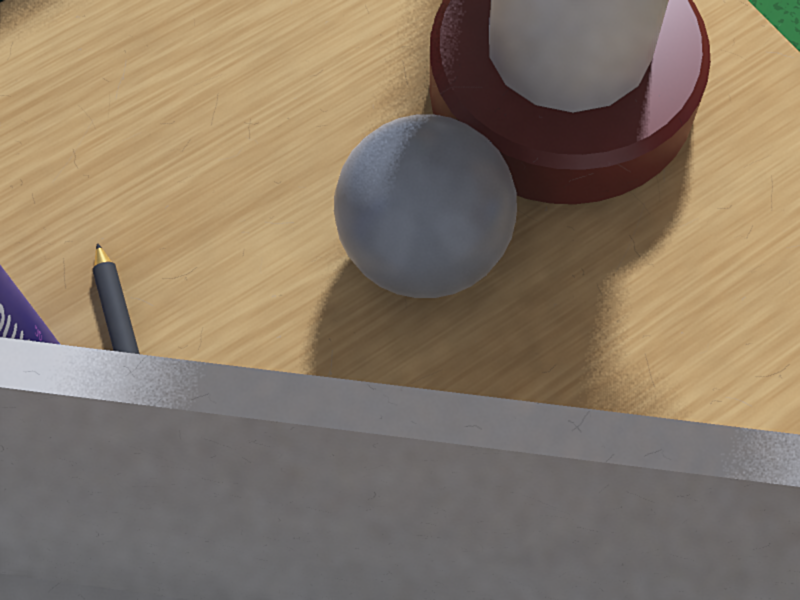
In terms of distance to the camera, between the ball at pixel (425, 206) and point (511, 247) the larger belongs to point (511, 247).
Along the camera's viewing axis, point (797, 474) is 21 cm out.
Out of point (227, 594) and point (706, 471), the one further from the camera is point (227, 594).
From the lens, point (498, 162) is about 43 cm away.
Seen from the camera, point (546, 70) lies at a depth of 43 cm.
